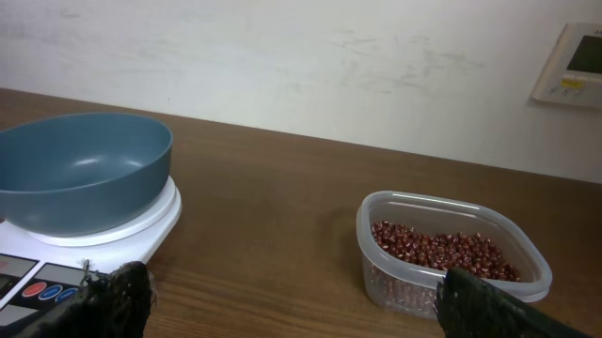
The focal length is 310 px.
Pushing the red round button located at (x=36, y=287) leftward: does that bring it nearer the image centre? no
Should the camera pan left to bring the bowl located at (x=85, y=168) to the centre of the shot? yes
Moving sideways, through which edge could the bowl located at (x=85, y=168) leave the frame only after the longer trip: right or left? right
